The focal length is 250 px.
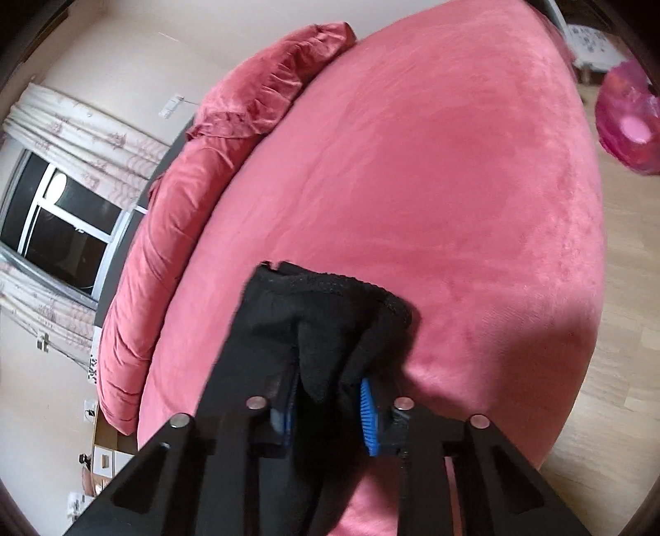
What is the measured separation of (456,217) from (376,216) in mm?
71

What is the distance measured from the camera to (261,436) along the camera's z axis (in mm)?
69

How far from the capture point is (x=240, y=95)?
19.51 inches

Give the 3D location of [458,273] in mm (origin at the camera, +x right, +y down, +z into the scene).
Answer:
(75, -8, 134)

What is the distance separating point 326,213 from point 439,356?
18.0 cm

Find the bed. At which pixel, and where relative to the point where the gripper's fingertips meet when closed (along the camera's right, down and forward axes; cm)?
(433, 186), offset (7.9, -11.3, 4.0)

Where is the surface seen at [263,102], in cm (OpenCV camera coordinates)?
(-16.6, -48.1, 51.3)

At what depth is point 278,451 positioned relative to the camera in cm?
6.8

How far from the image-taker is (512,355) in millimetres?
96

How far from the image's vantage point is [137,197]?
1.396 metres

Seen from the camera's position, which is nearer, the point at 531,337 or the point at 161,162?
the point at 531,337

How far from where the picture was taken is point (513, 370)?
92mm

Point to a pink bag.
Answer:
[627,120]

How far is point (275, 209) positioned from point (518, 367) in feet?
1.082

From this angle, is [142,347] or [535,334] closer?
[535,334]

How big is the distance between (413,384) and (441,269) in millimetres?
70

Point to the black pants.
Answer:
(325, 305)

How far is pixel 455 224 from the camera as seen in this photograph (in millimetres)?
146

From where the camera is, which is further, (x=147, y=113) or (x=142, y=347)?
(x=147, y=113)

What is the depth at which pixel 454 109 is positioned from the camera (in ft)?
0.588
